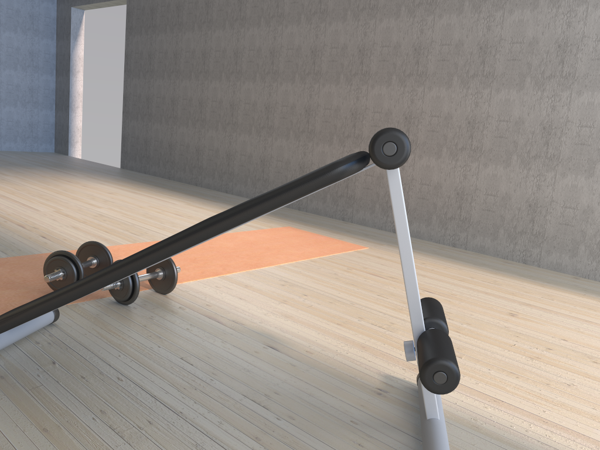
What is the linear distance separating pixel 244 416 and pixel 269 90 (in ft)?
12.9

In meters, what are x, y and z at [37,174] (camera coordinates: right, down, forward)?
(-2.66, -0.51, 5.27)

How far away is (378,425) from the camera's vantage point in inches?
52.7

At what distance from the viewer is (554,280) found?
3.07m

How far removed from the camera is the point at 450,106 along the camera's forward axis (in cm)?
370

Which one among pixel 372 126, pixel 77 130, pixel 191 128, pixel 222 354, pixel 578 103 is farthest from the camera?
pixel 77 130

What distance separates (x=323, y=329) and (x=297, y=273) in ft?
2.43

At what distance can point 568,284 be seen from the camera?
3.01 meters

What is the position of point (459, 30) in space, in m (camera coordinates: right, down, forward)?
(1.11, -1.35, 3.62)

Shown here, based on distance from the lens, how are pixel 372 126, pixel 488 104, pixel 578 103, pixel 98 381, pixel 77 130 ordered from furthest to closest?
pixel 77 130 → pixel 372 126 → pixel 488 104 → pixel 578 103 → pixel 98 381

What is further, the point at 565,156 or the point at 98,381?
the point at 565,156

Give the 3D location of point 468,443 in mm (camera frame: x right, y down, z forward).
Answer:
(421, 547, 1299)

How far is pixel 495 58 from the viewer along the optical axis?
3468 millimetres

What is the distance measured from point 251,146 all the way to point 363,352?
3.55m

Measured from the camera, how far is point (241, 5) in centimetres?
500

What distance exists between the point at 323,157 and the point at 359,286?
7.01ft

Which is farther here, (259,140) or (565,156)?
(259,140)

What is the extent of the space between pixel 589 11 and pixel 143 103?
4.75 meters

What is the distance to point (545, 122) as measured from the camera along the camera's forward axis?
3293mm

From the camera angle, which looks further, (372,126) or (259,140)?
(259,140)

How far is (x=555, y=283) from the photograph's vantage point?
3.01 metres

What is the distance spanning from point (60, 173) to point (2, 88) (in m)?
2.61

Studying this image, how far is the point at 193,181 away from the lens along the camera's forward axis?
18.7 feet
